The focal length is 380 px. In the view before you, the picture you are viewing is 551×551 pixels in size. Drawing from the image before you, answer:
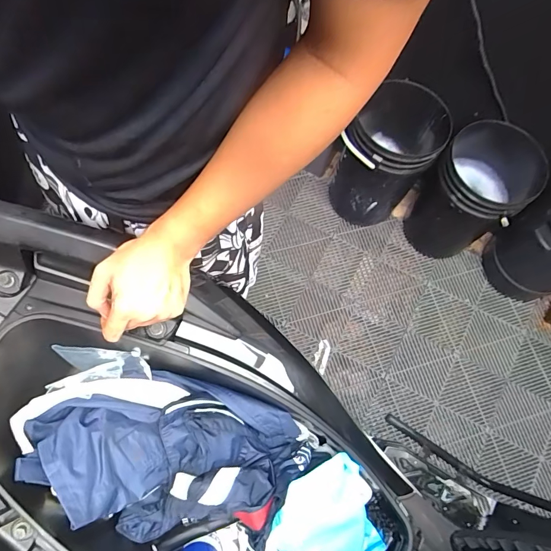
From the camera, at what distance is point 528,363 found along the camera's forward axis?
134.5 cm

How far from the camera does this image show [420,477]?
0.906m

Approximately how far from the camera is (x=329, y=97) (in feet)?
1.014

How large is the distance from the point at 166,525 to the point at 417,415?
1.035 metres

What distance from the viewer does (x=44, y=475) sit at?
417 mm

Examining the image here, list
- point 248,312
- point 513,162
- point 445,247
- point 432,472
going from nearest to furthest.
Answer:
point 248,312, point 432,472, point 513,162, point 445,247

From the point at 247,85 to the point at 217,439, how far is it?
17.28 inches

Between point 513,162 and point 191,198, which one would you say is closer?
point 191,198

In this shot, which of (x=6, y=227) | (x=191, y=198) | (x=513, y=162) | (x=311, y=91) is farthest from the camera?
(x=513, y=162)

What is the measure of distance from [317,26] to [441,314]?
1320 mm

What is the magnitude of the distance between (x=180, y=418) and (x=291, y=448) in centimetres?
19.9

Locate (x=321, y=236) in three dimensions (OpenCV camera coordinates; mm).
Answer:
(173, -132, 1485)

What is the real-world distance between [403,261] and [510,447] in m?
0.759

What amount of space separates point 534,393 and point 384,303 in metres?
0.613

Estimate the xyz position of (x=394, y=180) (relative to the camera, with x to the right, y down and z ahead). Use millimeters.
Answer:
(376, -290, 1279)

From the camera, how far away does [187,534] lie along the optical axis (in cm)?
50.1

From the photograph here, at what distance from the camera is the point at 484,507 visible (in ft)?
3.057

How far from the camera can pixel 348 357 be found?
53.08 inches

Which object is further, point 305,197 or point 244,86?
point 305,197

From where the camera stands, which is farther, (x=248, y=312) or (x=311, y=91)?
(x=248, y=312)

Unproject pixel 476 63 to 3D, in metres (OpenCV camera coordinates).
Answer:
(0.581, -0.599, 1.227)

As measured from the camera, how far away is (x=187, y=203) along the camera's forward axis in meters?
0.391

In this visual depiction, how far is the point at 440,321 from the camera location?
1.419m
